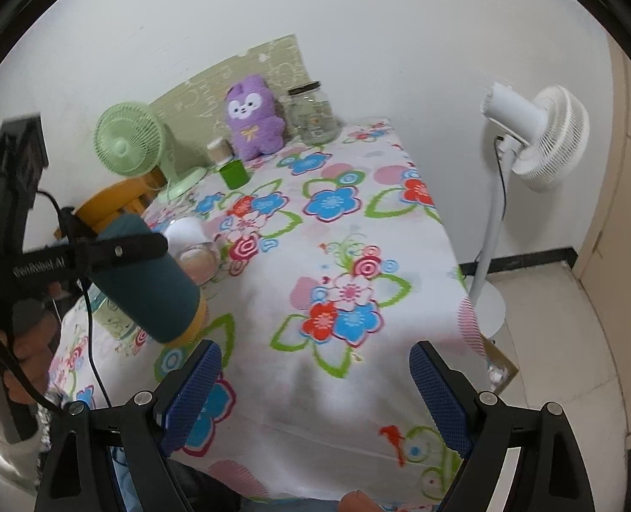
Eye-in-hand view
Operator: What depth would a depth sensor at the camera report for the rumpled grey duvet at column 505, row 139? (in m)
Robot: I don't see a rumpled grey duvet.
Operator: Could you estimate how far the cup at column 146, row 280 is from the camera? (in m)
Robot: Approximately 0.156 metres
